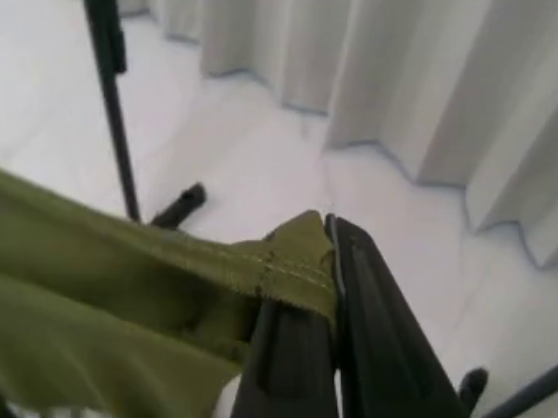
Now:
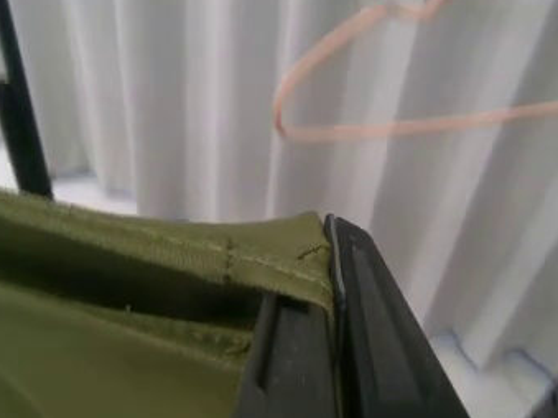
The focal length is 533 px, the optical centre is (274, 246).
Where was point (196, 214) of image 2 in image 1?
[259, 74]
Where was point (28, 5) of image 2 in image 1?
out of view
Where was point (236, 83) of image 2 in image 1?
out of view
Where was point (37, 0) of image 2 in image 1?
out of view
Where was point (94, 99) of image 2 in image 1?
out of view
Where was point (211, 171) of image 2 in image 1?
[281, 24]
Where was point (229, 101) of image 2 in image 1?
out of view
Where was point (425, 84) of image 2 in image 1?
out of view
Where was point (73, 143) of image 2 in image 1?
out of view
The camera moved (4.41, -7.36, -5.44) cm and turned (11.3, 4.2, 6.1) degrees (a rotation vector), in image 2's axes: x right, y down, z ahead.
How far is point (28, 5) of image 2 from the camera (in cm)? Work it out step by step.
In image 1: out of view, so can't triangulate
Depth ≈ 139.8 cm
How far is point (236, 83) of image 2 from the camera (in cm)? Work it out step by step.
In image 1: out of view, so can't triangulate
Depth ≈ 122.9 cm
